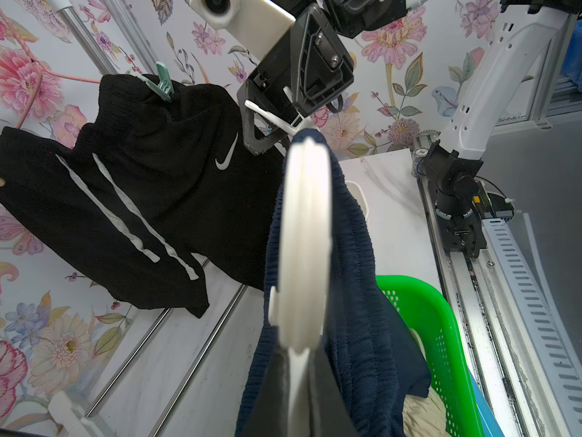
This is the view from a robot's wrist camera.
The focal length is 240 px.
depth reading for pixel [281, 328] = 0.084 m.
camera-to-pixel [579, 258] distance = 0.379 m.
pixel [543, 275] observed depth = 0.381 m.
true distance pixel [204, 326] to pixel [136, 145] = 0.370 m.
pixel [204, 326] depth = 0.544 m.
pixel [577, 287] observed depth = 0.354 m.
